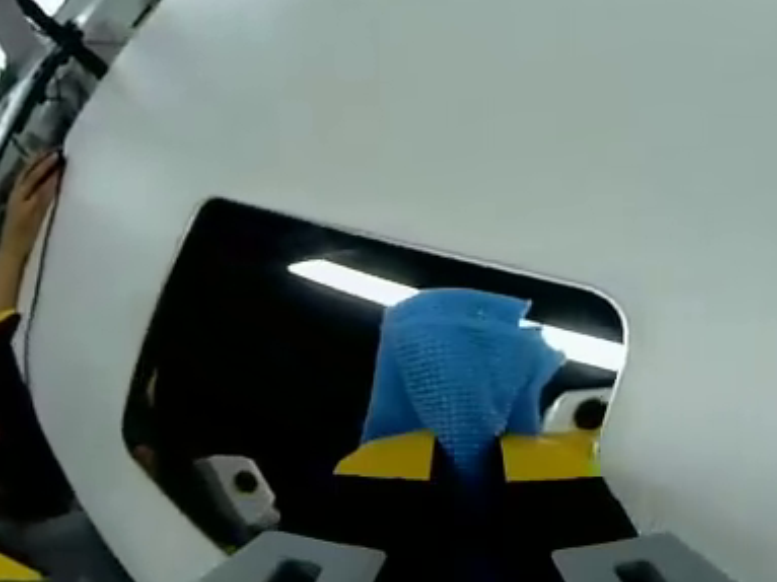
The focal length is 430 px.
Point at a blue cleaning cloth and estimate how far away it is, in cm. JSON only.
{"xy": [465, 374], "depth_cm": 10.5}
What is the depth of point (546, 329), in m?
0.135
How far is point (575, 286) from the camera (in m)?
0.137
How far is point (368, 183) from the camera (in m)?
0.188
